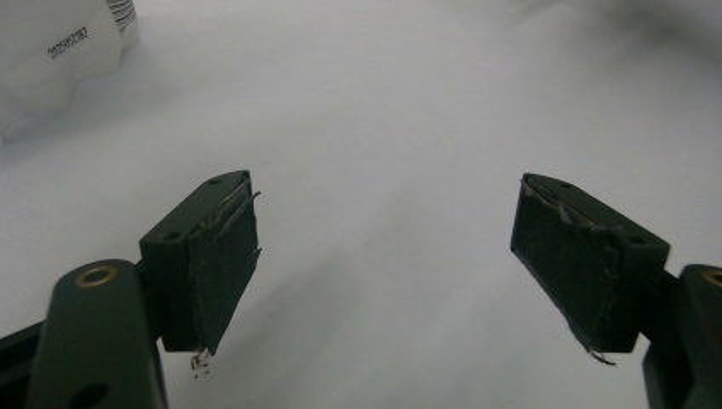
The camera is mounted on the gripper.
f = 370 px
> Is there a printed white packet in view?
yes
